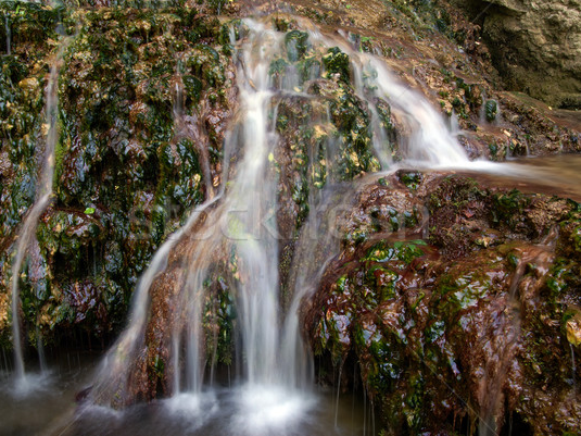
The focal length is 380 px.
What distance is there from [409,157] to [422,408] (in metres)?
4.27

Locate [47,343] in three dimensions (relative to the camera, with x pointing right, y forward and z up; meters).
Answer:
(-3.27, 4.99, -1.68)

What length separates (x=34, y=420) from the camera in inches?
171

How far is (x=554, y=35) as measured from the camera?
366 inches

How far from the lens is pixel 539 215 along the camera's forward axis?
3.75 meters

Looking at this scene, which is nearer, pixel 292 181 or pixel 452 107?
pixel 292 181

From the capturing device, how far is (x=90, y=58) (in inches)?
233

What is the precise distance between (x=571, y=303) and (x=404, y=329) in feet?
3.96

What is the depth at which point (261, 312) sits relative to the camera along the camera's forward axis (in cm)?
456

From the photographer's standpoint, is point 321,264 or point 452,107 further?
point 452,107

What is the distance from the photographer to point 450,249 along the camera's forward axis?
3801 millimetres

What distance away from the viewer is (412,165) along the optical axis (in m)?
6.12

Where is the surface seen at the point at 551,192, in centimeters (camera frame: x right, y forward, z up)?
(279, 417, 27)

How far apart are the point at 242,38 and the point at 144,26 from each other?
173cm

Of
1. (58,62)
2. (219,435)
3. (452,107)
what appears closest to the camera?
(219,435)

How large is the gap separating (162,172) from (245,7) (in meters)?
5.37

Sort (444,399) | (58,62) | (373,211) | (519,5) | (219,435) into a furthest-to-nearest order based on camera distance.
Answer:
(519,5) → (58,62) → (373,211) → (219,435) → (444,399)

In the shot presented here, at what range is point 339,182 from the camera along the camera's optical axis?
211 inches

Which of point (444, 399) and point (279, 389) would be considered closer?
point (444, 399)

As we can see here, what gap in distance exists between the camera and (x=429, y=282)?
3.46 metres

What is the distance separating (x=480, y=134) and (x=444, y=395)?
18.3ft

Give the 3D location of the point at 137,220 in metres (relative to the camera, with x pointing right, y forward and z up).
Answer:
(-2.19, 5.35, -0.03)

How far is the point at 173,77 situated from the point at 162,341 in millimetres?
3869
